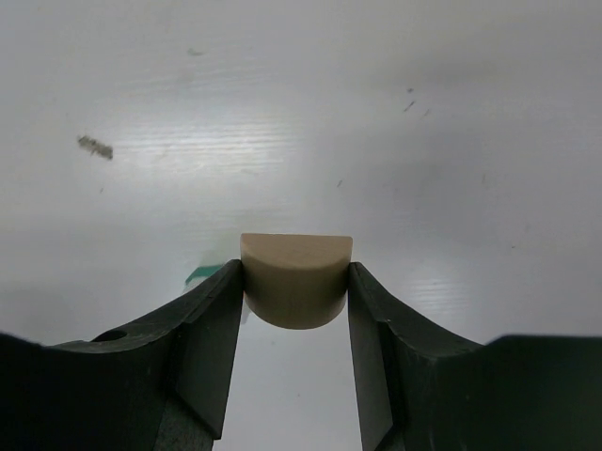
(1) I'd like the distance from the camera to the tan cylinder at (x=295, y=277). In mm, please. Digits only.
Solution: 132
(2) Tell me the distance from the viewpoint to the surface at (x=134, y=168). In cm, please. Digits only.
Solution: 30.8
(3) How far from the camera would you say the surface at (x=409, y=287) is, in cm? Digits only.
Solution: 32.4
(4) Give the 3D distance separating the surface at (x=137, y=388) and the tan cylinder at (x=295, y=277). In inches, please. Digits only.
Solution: 3.0
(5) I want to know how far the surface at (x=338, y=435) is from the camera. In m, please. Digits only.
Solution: 0.367
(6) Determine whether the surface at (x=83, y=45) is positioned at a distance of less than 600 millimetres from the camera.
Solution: yes
